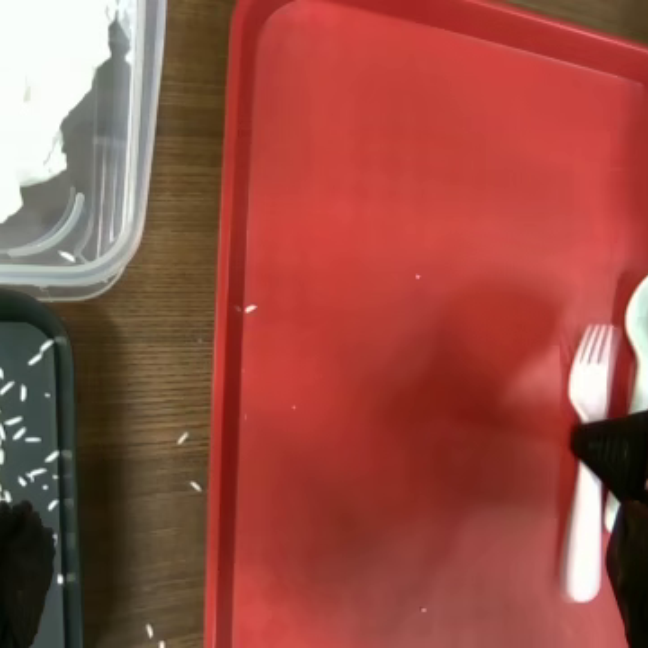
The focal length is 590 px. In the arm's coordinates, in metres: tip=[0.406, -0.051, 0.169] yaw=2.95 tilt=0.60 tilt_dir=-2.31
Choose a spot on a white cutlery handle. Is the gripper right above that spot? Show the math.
White cutlery handle: at (584, 539)
Spot straight below the gripper: (195, 417)
Offset right in the picture ≈ 0.217 m
Offset up in the picture ≈ -0.075 m
Picture right, in the arm's axes = (cos(yaw), sin(yaw)) = (cos(2.95), sin(2.95)) = (-0.982, 0.190)
Picture up, in the arm's axes = (-sin(yaw), cos(yaw)) = (-0.190, -0.982)
Move = offset right × picture right + offset up × picture up = 0.217 × (-0.982, 0.190) + (-0.075) × (-0.190, -0.982) = (-0.199, 0.115) m
Target = tip + move = (0.406, -0.051) + (-0.199, 0.115) = (0.207, 0.064) m
Length of the move = √((-0.199)² + 0.115²) = 0.230 m
Lined up (within 0.02 m)? 0.230 ≥ 0.02, so no
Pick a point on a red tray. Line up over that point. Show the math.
Red tray: at (463, 180)
Spot straight below the gripper: (195, 417)
Offset right in the picture ≈ 0.140 m
Offset up in the picture ≈ 0.123 m
Picture right, in the arm's axes = (cos(yaw), sin(yaw)) = (cos(2.95), sin(2.95)) = (-0.982, 0.190)
Picture up, in the arm's axes = (-sin(yaw), cos(yaw)) = (-0.190, -0.982)
Move = offset right × picture right + offset up × picture up = 0.140 × (-0.982, 0.190) + 0.123 × (-0.190, -0.982) = (-0.161, -0.094) m
Target = tip + move = (0.406, -0.051) + (-0.161, -0.094) = (0.245, -0.145) m
Length of the move = √((-0.161)² + (-0.094)²) = 0.186 m
Lined up before moving (within 0.02 m)? 0.186 ≥ 0.02, so no
